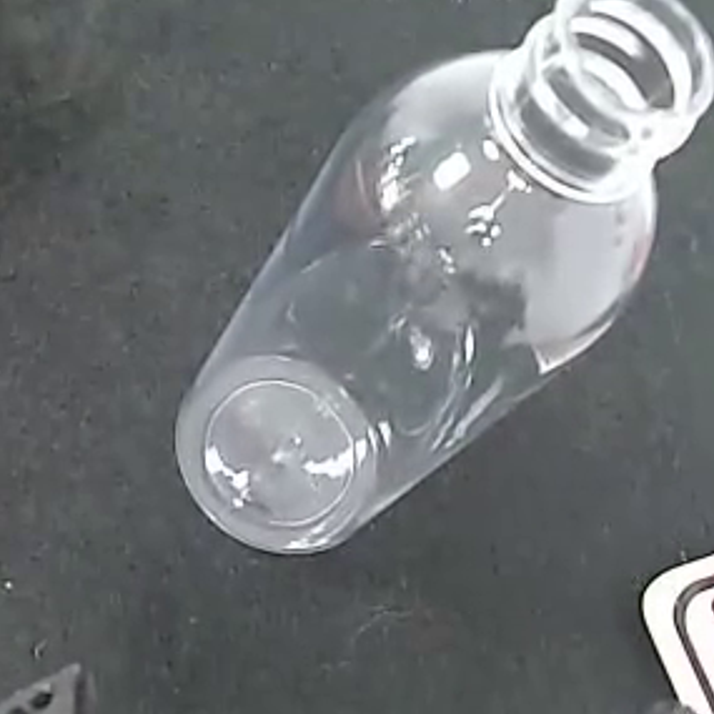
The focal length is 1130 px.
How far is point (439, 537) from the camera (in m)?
0.213
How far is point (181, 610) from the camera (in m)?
0.197
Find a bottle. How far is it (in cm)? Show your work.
Pixel: (464, 246)
Edges: (343, 133), (543, 380)
Span in pixels = √((543 - 343)² + (380 - 133)²) = 318 px
True span ≈ 3.8 cm
Depth = focal length · true span / span in pixels = 1130 · 3.8 / 318 = 13.5 cm
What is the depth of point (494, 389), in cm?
14.1
